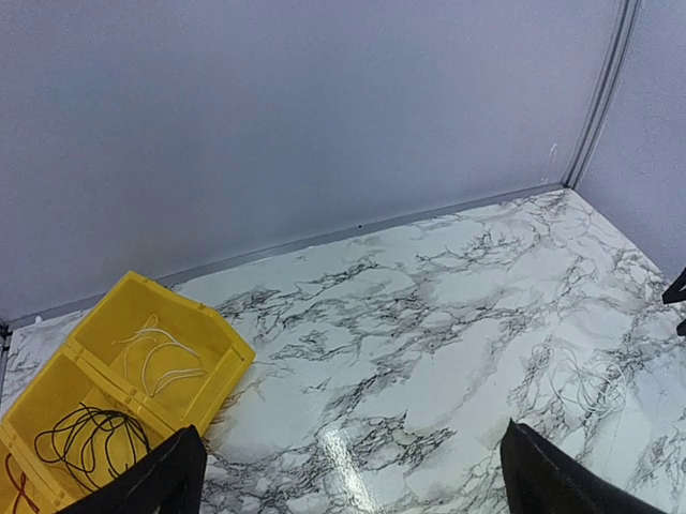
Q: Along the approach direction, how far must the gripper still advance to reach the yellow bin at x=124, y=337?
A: The yellow bin at x=124, y=337 is 247 mm ahead.
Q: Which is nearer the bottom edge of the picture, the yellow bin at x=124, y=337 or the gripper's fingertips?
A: The gripper's fingertips are nearer the bottom of the picture than the yellow bin at x=124, y=337.
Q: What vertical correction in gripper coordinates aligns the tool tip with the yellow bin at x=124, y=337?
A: Move the gripper 156 mm down.
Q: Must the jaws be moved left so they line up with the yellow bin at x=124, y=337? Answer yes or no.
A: yes
